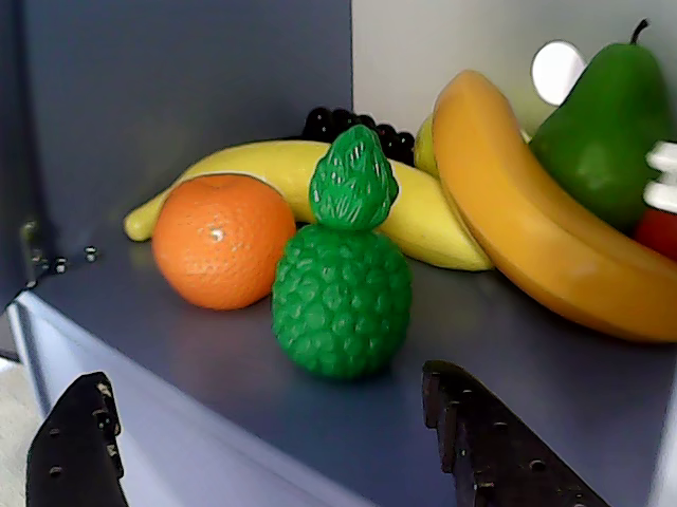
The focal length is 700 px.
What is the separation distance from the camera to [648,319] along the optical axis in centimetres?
22.7

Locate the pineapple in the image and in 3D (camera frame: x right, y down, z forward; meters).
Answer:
[344, 285], at (-0.005, 0.010, 0.197)

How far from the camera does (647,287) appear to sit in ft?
0.734

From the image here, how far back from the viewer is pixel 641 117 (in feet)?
0.914

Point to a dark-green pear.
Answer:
(608,127)

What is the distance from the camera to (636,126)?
0.277 metres

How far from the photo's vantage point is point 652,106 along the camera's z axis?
11.04 inches
